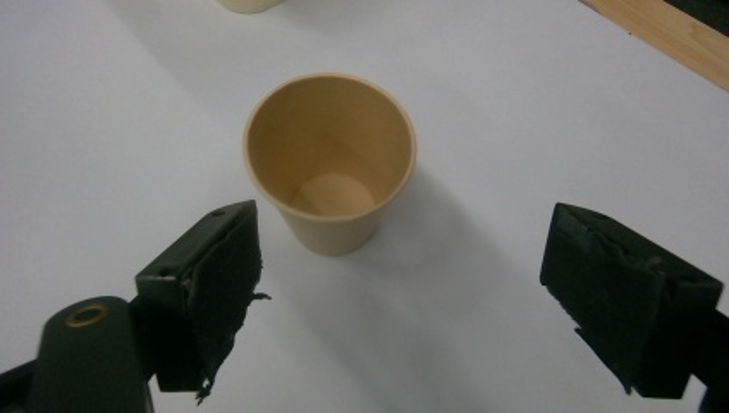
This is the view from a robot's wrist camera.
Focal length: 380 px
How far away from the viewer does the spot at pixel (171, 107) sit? That's 258 mm.
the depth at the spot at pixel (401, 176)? That's 167 mm.
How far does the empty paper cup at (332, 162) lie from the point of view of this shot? 229 mm from the camera.
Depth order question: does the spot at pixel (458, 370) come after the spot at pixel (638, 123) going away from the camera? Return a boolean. False
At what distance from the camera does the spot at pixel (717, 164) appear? About 262 mm.
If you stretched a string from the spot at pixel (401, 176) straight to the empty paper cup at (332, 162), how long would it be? The distance is about 73 mm.
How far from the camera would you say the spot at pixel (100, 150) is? Around 241 mm.
